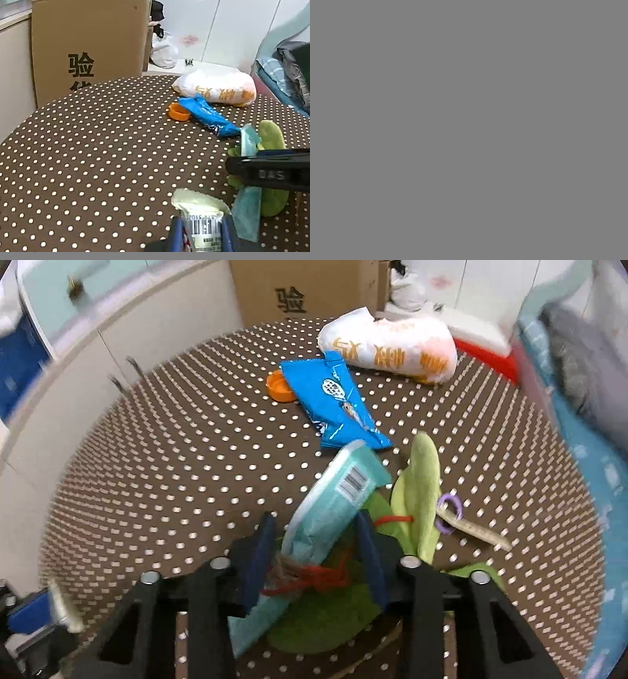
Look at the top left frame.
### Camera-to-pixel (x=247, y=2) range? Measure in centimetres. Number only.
131.9

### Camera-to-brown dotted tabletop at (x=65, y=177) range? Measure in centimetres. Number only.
21.3

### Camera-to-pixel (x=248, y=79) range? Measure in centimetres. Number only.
35.0

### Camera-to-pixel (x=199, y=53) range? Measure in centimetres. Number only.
155.0

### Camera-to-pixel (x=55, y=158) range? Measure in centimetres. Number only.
23.3

